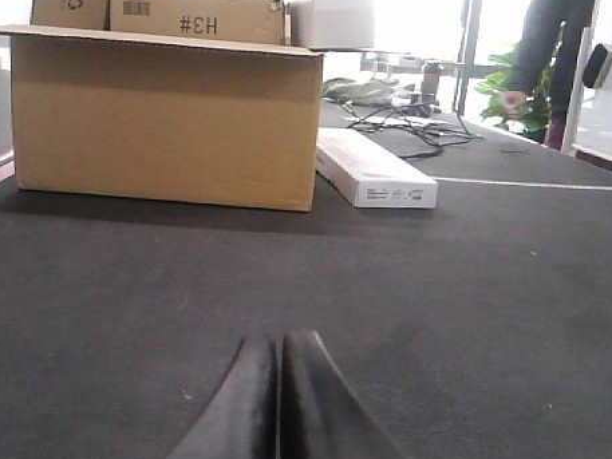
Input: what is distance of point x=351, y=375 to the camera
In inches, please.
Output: 21.0 inches
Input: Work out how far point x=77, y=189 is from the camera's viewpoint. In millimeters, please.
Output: 986 millimeters
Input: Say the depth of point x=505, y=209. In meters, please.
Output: 1.136 meters
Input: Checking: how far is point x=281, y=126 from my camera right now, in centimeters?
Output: 96.0 centimeters
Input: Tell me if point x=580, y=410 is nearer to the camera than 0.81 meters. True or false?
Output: True
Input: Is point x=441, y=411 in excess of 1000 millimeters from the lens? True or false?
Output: False
